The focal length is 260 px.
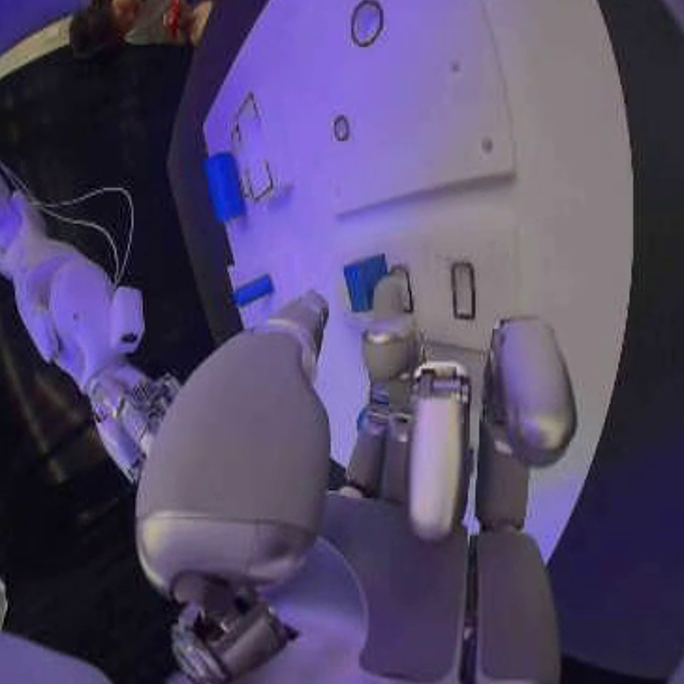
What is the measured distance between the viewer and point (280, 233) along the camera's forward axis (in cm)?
21.7

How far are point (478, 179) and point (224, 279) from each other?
381mm

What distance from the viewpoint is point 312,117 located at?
0.462ft

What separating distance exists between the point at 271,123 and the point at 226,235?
0.191m

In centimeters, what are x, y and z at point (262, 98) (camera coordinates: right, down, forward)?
(-6.1, -15.5, 15.9)

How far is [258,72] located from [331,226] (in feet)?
0.438

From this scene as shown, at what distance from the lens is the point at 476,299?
11.4cm

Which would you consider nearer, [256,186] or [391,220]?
[391,220]

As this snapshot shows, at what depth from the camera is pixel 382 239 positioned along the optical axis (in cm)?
14.4

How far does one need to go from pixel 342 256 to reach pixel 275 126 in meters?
0.098

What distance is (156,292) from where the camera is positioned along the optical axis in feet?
1.644

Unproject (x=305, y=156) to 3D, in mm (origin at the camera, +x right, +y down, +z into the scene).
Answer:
(-25, -105, 160)

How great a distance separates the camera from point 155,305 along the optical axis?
504 millimetres

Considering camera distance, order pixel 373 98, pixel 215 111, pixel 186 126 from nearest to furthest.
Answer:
pixel 373 98 → pixel 215 111 → pixel 186 126

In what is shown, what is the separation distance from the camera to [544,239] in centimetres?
8.6

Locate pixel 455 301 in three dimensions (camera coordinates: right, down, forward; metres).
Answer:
(0.058, -0.017, 0.122)

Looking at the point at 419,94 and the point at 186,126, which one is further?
the point at 186,126

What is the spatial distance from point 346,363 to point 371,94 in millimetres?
161

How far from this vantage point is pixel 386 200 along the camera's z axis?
13.0cm

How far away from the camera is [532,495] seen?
125 millimetres

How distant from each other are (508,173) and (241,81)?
235 mm

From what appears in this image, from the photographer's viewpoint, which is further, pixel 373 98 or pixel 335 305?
pixel 335 305

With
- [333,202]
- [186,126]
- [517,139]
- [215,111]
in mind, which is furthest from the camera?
[186,126]
